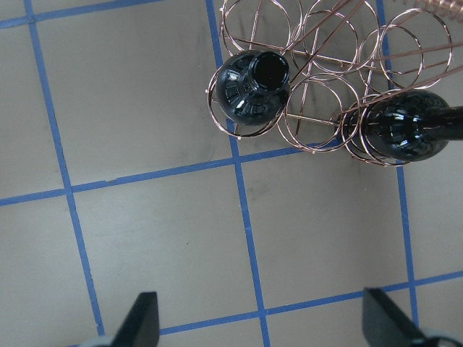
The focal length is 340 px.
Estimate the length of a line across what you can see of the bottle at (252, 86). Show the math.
Real span ≈ 6.7 cm
Edges: (252, 50), (252, 124)
Span in pixels = 124 - 50 = 74 px
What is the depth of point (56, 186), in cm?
47.8
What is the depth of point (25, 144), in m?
0.469
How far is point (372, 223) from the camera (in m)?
0.507
